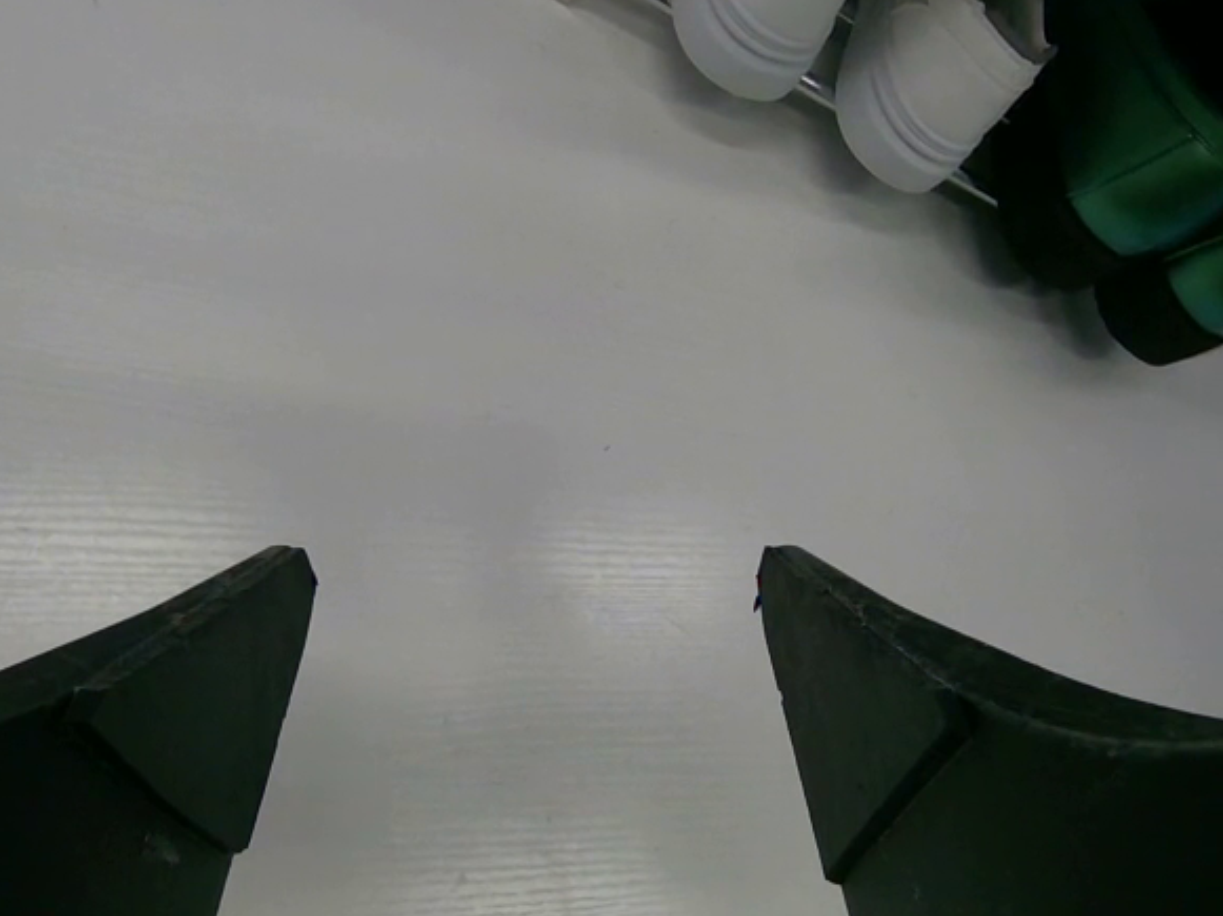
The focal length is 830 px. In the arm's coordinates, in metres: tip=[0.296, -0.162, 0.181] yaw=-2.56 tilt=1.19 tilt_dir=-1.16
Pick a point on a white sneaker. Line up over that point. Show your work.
White sneaker: pixel (950, 45)
Going straight down, the gripper lands at: (374, 631)
Offset right in the picture ≈ 0.213 m
Offset up in the picture ≈ 0.243 m
Picture right, in the arm's axes = (cos(yaw), sin(yaw)) = (cos(-2.56), sin(-2.56)) = (-0.836, -0.549)
Picture up, in the arm's axes = (-sin(yaw), cos(yaw)) = (0.549, -0.836)
Move = offset right · picture right + offset up · picture up = 0.213 · (-0.836, -0.549) + 0.243 · (0.549, -0.836) = (-0.045, -0.320) m
Target = tip + move = (0.296, -0.162) + (-0.045, -0.320) = (0.251, -0.482) m
Length of the move = √((-0.045)² + (-0.320)²) = 0.323 m
Lined up already (within 0.02 m)? 0.323 ≥ 0.02, so no
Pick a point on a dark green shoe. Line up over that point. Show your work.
Dark green shoe: pixel (1114, 156)
Going straight down, the gripper lands at: (374, 631)
Offset right in the picture ≈ 0.316 m
Offset up in the picture ≈ 0.220 m
Picture right, in the arm's axes = (cos(yaw), sin(yaw)) = (cos(-2.56), sin(-2.56)) = (-0.836, -0.549)
Picture up, in the arm's axes = (-sin(yaw), cos(yaw)) = (0.549, -0.836)
Move = offset right · picture right + offset up · picture up = 0.316 · (-0.836, -0.549) + 0.220 · (0.549, -0.836) = (-0.143, -0.357) m
Target = tip + move = (0.296, -0.162) + (-0.143, -0.357) = (0.153, -0.519) m
Length of the move = √((-0.143)² + (-0.357)²) = 0.385 m
Lined up already (within 0.02 m)? 0.385 ≥ 0.02, so no
